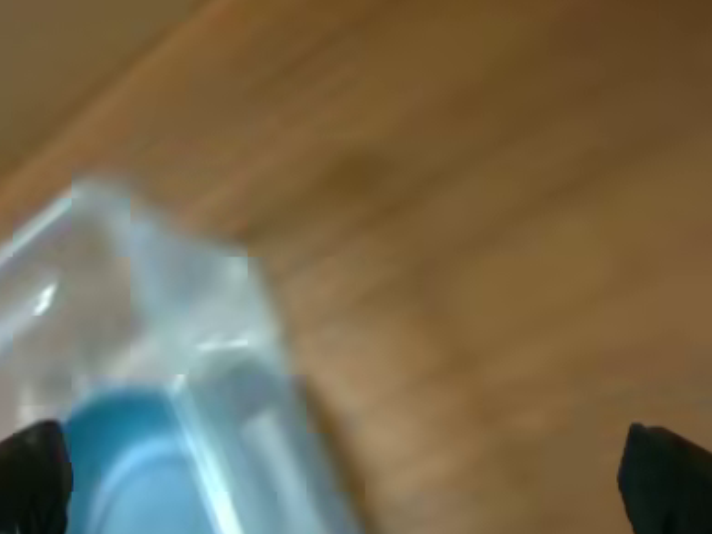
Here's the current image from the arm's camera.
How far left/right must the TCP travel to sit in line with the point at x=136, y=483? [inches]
left by 6.2
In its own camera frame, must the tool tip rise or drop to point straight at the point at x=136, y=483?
down
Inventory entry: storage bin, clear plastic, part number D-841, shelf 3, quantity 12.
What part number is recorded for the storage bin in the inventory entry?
D-841
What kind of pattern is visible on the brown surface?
Blurred, streaky wood grain
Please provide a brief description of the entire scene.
The photograph is blurred and shows a brown, wood-like surface with a clear, shiny plastic object at the lower left. A rounded blue shape is visible within or through the clear plastic. Dark gripper tips appear at the lower left and lower right edges.
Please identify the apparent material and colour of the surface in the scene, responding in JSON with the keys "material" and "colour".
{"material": "wood or wood-like", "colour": "brown"}
